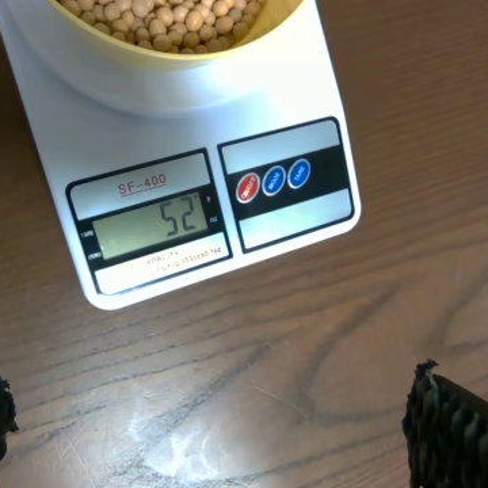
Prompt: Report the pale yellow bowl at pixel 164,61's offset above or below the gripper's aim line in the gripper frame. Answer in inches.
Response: The TCP, moving up or down in the tool frame to center on the pale yellow bowl at pixel 164,61, needs to go 2.4 in up.

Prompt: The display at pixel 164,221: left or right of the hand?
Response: Left for the display at pixel 164,221.

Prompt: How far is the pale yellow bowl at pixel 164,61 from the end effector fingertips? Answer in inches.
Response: The pale yellow bowl at pixel 164,61 is 4.5 in away.

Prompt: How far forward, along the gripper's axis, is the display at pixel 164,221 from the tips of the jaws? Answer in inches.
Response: About 4.8 in.

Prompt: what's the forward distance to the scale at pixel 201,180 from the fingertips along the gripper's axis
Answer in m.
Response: 0.133 m ahead.

